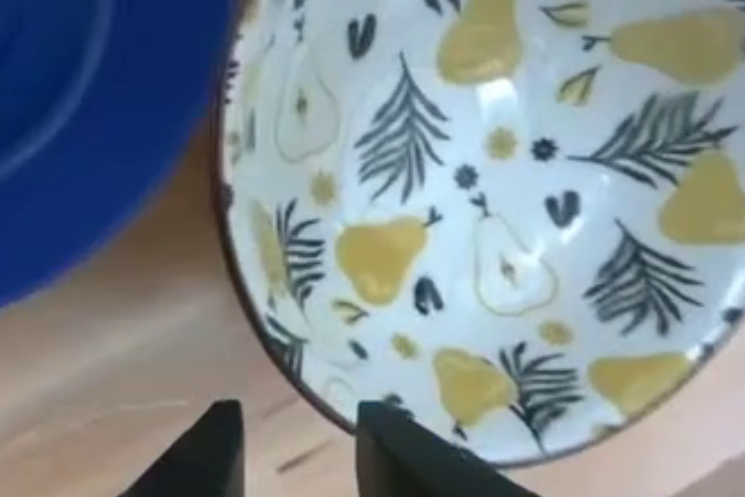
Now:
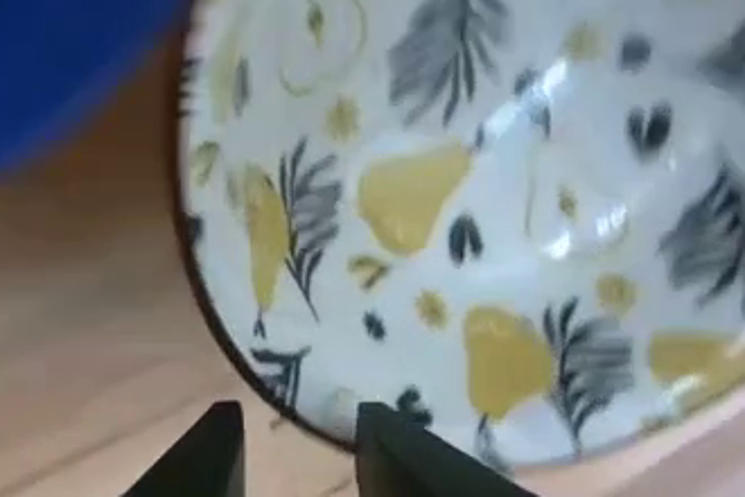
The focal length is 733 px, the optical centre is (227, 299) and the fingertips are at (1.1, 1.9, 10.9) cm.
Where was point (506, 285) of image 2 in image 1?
[466, 334]
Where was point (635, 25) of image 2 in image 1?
[538, 132]
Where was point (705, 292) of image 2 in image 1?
[626, 326]
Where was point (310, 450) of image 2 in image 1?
[321, 490]
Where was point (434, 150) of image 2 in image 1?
[396, 224]
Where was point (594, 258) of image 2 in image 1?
[535, 309]
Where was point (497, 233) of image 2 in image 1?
[453, 293]
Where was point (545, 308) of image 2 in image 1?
[499, 350]
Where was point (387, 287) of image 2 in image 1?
[366, 326]
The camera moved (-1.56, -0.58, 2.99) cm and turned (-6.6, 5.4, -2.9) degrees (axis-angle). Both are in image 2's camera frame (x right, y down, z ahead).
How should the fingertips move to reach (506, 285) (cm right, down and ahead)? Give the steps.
Same point in image 1: (466, 334)
Lens distortion: small
With the camera's turn undone = (466, 334) rotated by (6.6, -5.4, 2.9) degrees = (392, 260)
Shift in x = 392 - 506 = -114 px
Pixels from centre = 392 - 227 = 165 px
Depth = (focal length × move right - pixels from centre × move ahead) / shift = (733 × (-1.56) - 165 × 2.99) / (-114) = (-1143.48 - 493.35) / (-114) = -1636.83 / (-114) = 14.4 cm
Right of the camera = (x - centre x) × depth / focal length = (506 - 227) × 14.4 / 733 = 5.5 cm
Down from the camera = (y - centre y) × depth / focal length = (285 - 299) × 14.4 / 733 = -0.3 cm
Offset = (right, down, depth) - fingertips = (5.5, -0.3, 14.4) - (1.1, 1.9, 10.9) = (4.4, -2.2, 3.5) cm
Between the fingers? no
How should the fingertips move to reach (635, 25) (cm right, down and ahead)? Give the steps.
Same point in image 1: (538, 132)
Lens distortion: small
With the camera's turn undone = (538, 132) rotated by (6.6, -5.4, 2.9) degrees = (478, 63)
Shift in x = 478 - 635 = -157 px
Pixels from centre = 478 - 227 = 251 px
Depth = (focal length × move right - pixels from centre × move ahead) / shift = (733 × (-1.56) - 251 × 2.99) / (-157) = (-1143.48 - 750.49) / (-157) = -1893.97 / (-157) = 12.1 cm
Right of the camera = (x - centre x) × depth / focal length = (635 - 227) × 12.1 / 733 = 6.7 cm
Down from the camera = (y - centre y) × depth / focal length = (25 - 299) × 12.1 / 733 = -4.5 cm
Offset = (right, down, depth) - fingertips = (6.7, -4.5, 12.1) - (1.1, 1.9, 10.9) = (5.6, -6.4, 1.2) cm
Between the fingers? no
